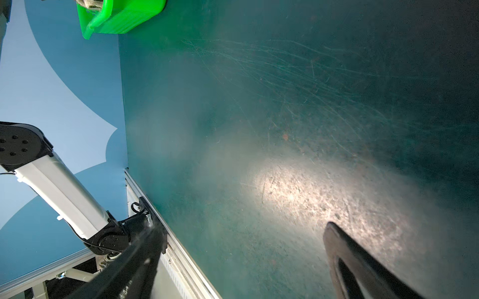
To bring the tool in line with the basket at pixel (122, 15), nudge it left.
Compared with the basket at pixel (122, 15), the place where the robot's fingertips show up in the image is lower.
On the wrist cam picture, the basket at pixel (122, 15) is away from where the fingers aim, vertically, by 147 millimetres up.
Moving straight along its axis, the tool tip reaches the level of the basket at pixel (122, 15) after 301 millimetres.
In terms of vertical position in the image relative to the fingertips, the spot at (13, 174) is further up.
